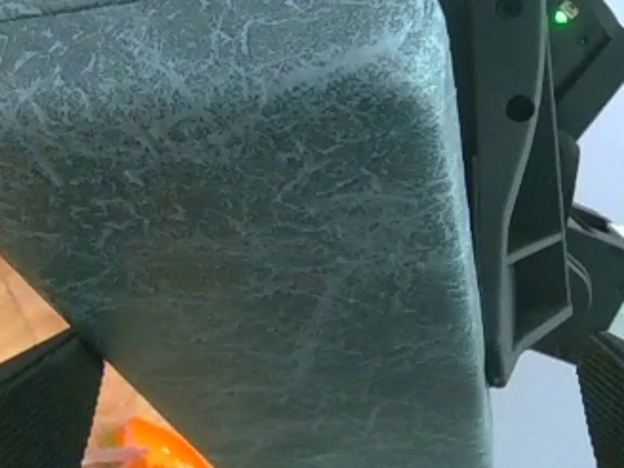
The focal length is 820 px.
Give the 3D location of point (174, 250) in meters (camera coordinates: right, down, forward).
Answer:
(-0.017, 0.002, 0.104)

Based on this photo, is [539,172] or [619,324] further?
[619,324]

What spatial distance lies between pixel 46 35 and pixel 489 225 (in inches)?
5.30

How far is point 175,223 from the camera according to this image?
99mm

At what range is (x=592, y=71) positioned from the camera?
0.325 metres

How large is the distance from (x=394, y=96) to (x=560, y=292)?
0.176 m

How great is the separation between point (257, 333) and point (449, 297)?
29 mm

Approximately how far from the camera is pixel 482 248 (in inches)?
7.80

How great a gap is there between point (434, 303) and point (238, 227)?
3.2 cm

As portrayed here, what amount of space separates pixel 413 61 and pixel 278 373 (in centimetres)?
6.9

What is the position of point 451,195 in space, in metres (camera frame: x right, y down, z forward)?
(0.016, -0.005, 0.096)

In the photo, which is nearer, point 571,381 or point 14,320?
point 14,320

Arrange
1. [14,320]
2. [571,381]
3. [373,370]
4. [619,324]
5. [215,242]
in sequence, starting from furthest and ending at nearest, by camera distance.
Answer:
[571,381] → [14,320] → [619,324] → [373,370] → [215,242]

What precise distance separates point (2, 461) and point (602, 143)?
64.6 centimetres

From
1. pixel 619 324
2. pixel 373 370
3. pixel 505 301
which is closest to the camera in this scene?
pixel 373 370

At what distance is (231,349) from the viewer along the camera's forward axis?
0.418 ft

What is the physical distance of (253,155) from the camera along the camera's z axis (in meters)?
0.088

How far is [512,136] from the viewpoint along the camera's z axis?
8.59 inches

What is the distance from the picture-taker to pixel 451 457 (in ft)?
0.548

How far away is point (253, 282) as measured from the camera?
4.33 inches

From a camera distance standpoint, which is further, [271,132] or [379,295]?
[379,295]

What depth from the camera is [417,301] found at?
11.4 cm

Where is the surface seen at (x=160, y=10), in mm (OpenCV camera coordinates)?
(-16, -24, 89)
